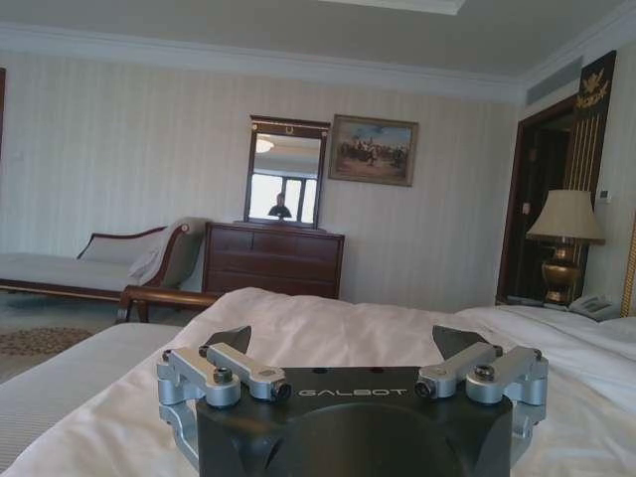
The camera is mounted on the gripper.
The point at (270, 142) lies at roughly 3.6 m from the camera.
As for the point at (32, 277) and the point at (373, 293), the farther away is the point at (373, 293).
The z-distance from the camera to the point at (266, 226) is 3.2 m.
